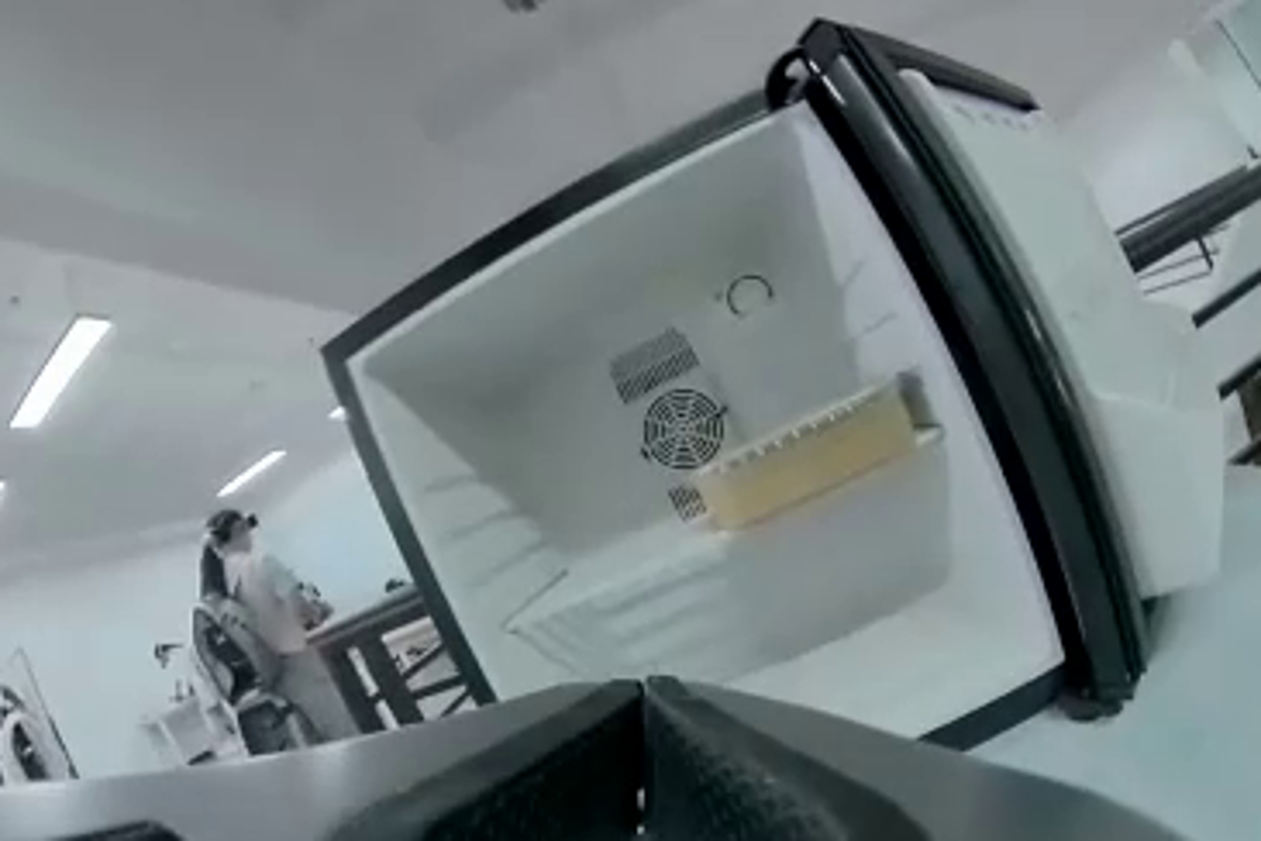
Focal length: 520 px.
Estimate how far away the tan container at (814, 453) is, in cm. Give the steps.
True span ≈ 14.8 cm
Edges: (705, 509), (910, 411)
Apparent span = sqrt((910 - 705)^2 + (509 - 411)^2) = 227 px
Depth = focal length * true span / apparent span = 520 * 14.8 / 227 = 33.9 cm
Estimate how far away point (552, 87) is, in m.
2.583
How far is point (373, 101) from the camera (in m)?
2.143
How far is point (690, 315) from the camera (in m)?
0.507
